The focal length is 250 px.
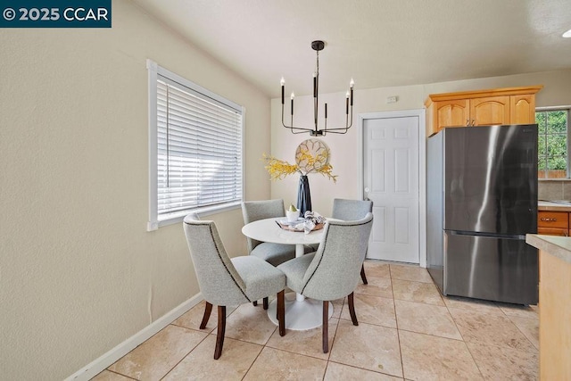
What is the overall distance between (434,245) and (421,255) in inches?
23.0

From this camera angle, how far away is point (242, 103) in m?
3.15

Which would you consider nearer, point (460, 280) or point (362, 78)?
point (460, 280)

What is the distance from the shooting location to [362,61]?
8.59 feet

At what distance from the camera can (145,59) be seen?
186 cm

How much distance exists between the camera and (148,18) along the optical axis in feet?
6.14

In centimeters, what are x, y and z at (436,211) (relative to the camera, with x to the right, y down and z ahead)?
(166, 22, 270)

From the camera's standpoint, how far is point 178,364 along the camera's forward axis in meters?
1.61

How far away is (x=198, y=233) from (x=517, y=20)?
2.86 metres

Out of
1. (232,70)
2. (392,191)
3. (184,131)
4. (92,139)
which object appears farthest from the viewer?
(392,191)

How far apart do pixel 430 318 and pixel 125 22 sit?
130 inches

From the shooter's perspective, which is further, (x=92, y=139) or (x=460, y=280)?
(x=460, y=280)

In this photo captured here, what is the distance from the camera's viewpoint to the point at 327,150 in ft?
12.0

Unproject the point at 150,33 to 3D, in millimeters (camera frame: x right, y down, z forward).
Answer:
(-1037, -1205, 1891)

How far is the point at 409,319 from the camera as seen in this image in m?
2.11

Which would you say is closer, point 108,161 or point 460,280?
point 108,161

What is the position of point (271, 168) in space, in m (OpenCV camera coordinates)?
(-0.13, -0.21, 2.36)

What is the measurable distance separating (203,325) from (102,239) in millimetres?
1003

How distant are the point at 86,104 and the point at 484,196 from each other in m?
3.25

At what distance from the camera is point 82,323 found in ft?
4.84

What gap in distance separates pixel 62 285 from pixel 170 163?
110 cm

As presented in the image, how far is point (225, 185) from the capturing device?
2.91 m

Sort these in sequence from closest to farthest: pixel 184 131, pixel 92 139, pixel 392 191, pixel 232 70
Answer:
pixel 92 139 < pixel 184 131 < pixel 232 70 < pixel 392 191
